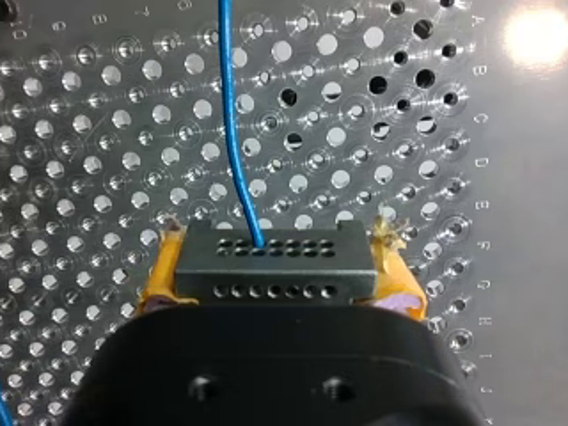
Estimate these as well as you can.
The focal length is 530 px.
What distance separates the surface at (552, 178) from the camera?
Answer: 240 mm.
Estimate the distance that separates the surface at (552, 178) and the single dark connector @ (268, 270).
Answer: 180 mm.
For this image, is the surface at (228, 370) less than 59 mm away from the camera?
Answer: No.
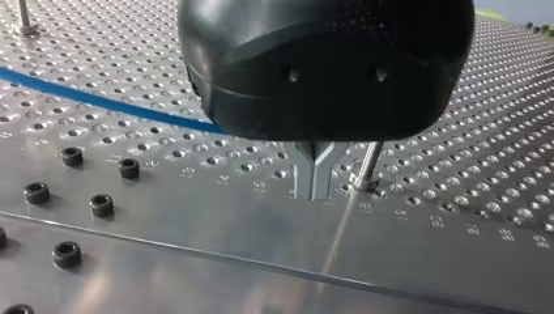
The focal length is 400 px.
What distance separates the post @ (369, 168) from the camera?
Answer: 229 mm.
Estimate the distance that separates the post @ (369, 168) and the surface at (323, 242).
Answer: 57 mm.
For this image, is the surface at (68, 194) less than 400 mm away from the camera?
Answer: Yes.
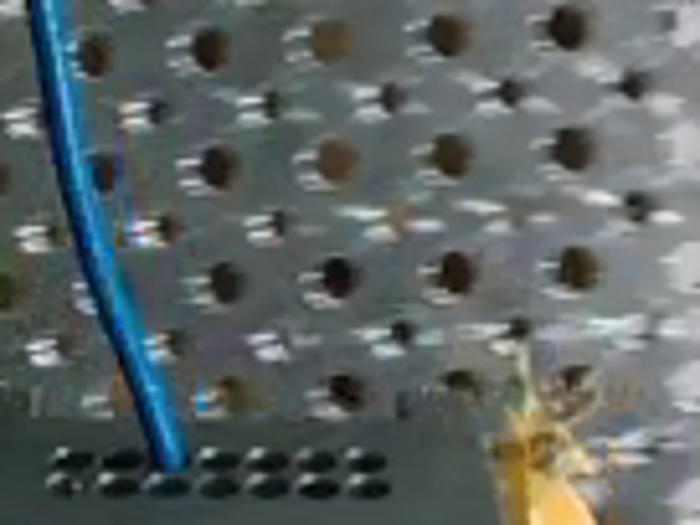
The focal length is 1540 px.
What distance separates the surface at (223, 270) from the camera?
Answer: 271 mm.
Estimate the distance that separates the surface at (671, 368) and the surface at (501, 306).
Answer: 30 mm.
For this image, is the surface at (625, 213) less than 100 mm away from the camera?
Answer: No.
